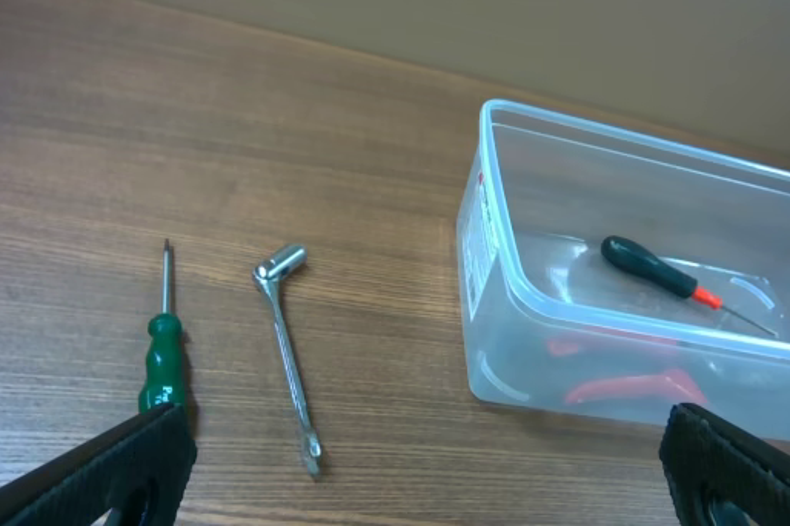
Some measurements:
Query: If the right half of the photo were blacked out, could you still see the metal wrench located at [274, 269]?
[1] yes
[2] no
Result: 1
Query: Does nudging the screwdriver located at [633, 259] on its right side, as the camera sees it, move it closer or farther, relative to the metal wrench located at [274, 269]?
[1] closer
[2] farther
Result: 1
